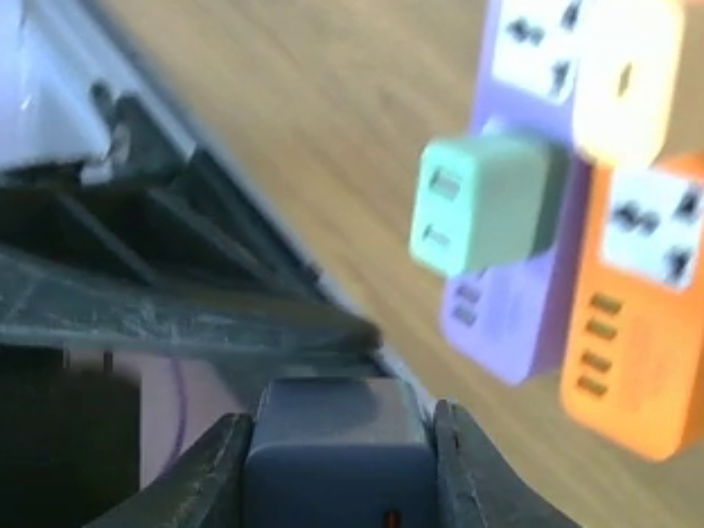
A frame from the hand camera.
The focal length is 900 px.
Estimate how far point 271,450 lies from point 531,1 in the physical scene. In millimetres, please. Answer: 214
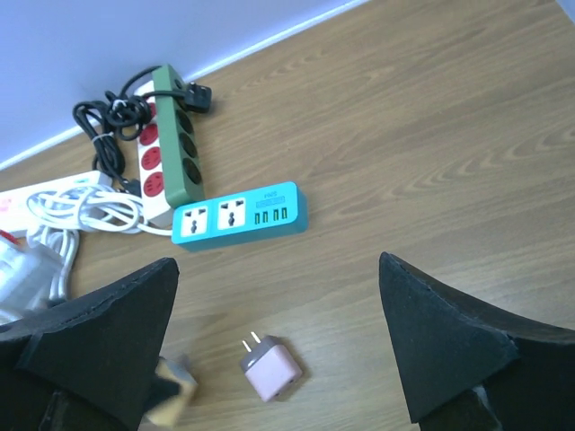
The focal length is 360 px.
Estimate how far point 68,210 lies from point 365,376 in the physical scene. In millimetres, please. Answer: 429
